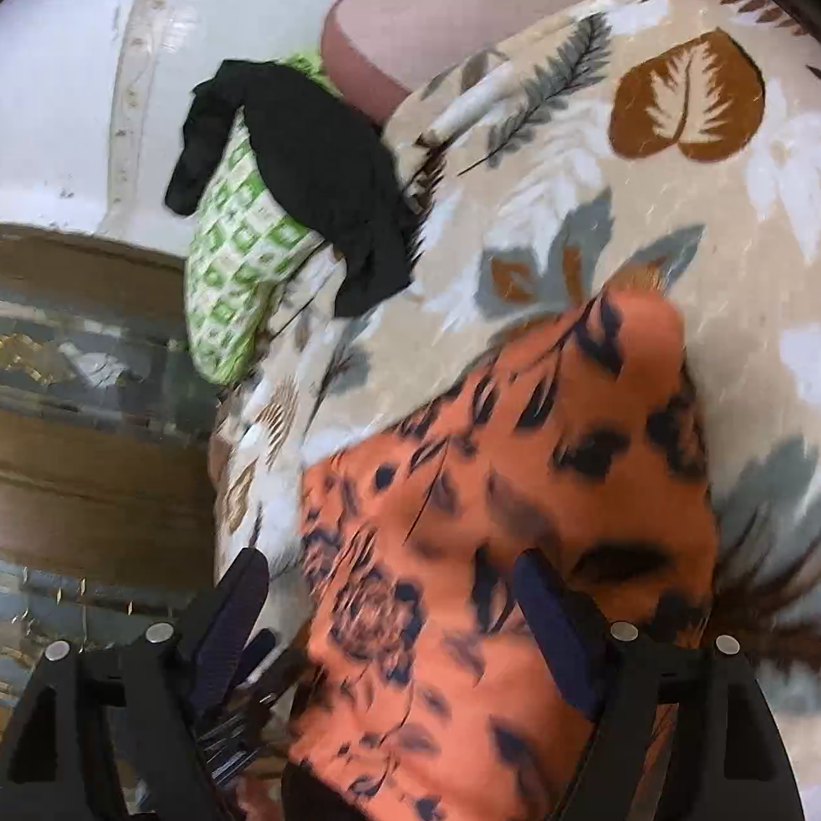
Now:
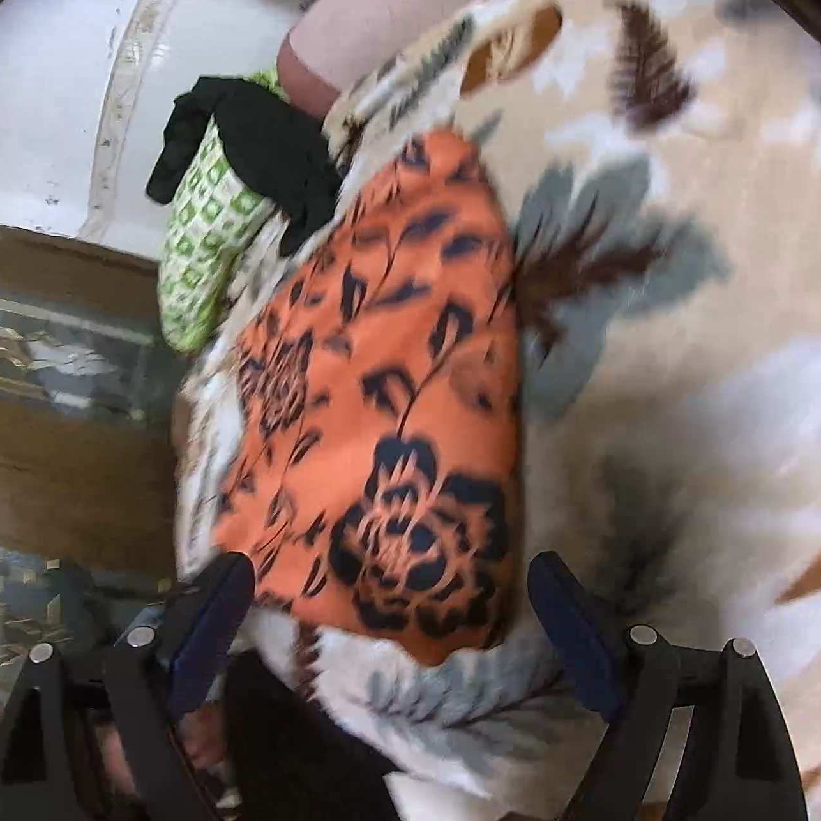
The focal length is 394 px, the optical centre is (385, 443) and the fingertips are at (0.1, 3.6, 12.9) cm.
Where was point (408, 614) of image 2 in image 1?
out of view
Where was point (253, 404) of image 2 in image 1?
[324, 590]
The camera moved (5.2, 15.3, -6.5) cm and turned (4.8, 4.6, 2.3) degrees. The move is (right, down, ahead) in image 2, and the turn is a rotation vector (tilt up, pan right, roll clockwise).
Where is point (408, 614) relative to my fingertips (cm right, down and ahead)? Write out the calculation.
Same point in image 1: out of view, so can't triangulate
Depth by eye: about 12.9 cm
Right of the camera: about 0.8 cm
Down from the camera: about 6.0 cm
Offset = (right, down, depth) - fingertips = (0.8, 6.0, 12.9) - (0.1, 3.6, 12.9) = (0.7, 2.4, 0.0) cm
Between the fingers? no
